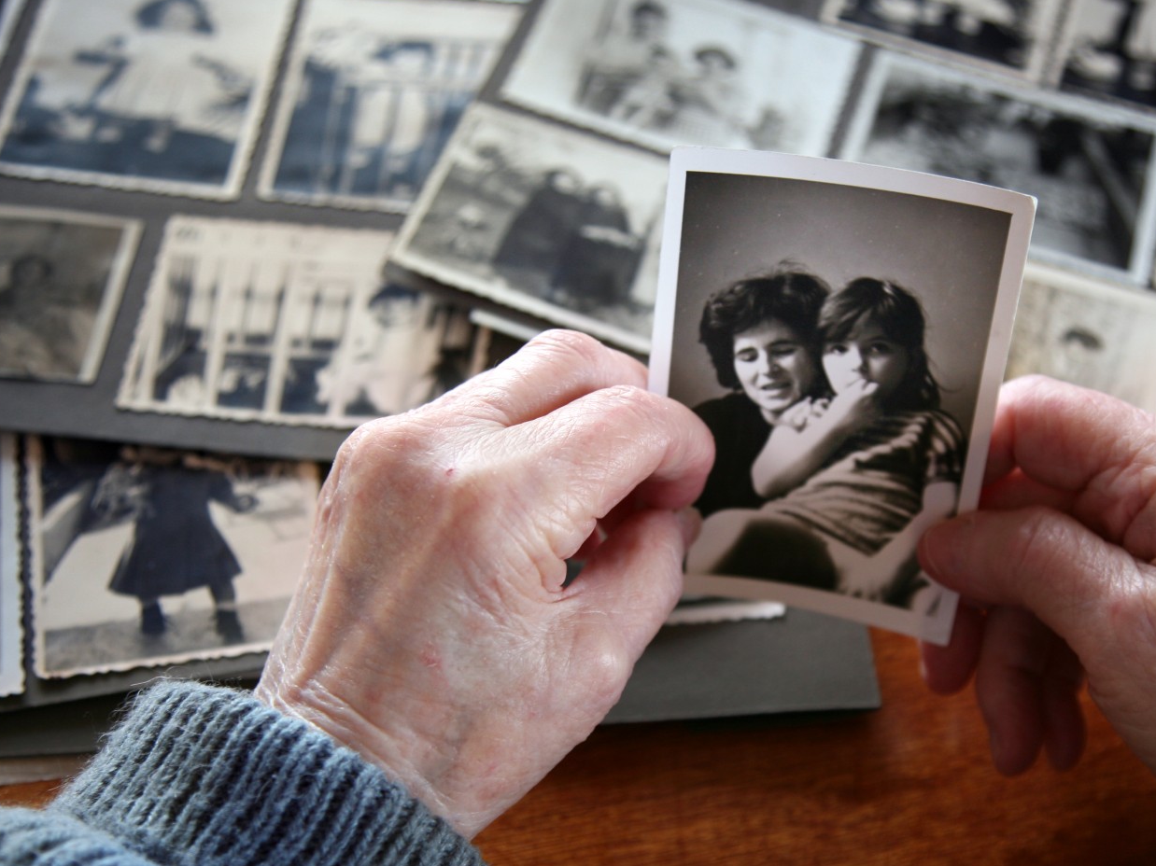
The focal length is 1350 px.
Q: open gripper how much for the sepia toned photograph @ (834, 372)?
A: 8.8cm
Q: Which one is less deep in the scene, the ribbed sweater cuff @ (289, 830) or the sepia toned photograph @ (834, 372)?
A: the ribbed sweater cuff
